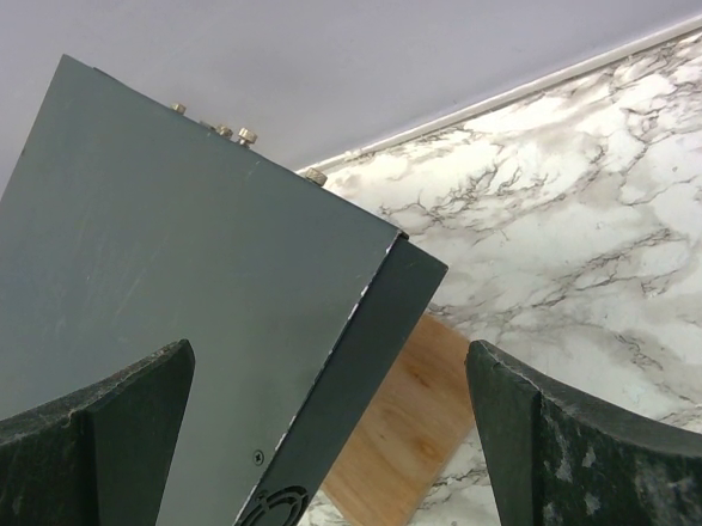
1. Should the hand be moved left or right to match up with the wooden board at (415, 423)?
Should be right.
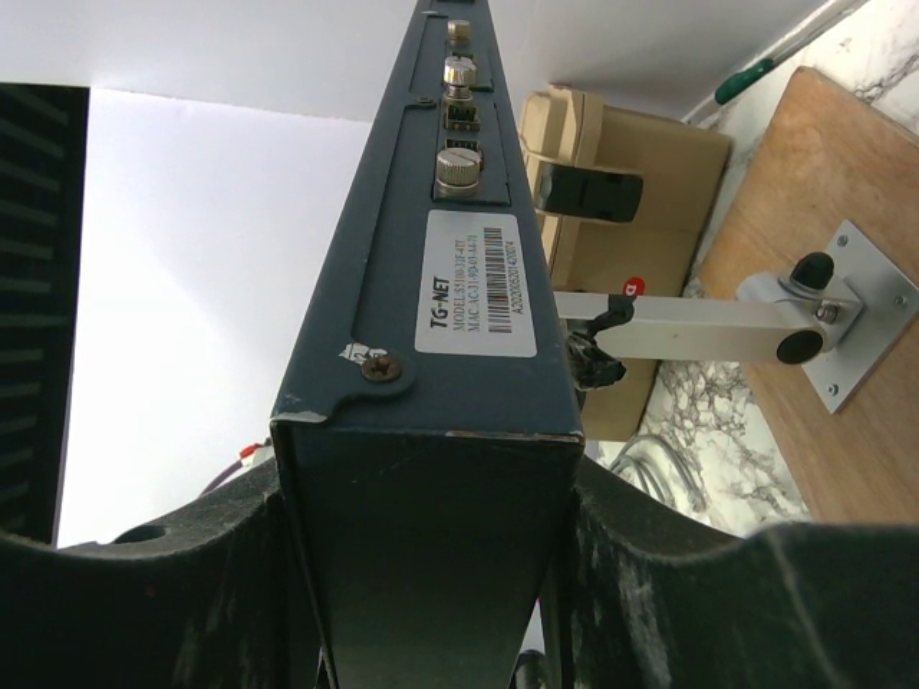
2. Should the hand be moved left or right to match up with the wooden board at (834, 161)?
Should be right.
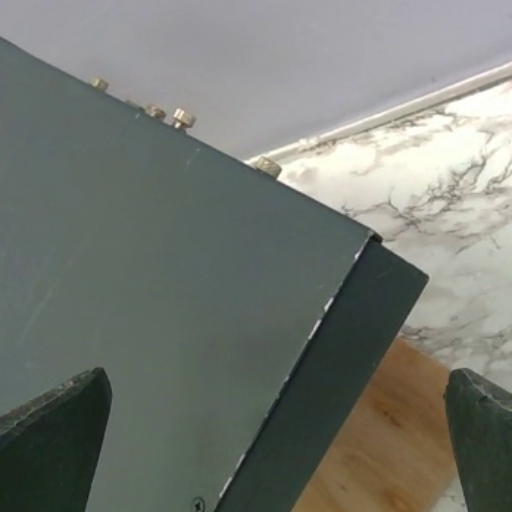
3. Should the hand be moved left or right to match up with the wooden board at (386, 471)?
Should be right.
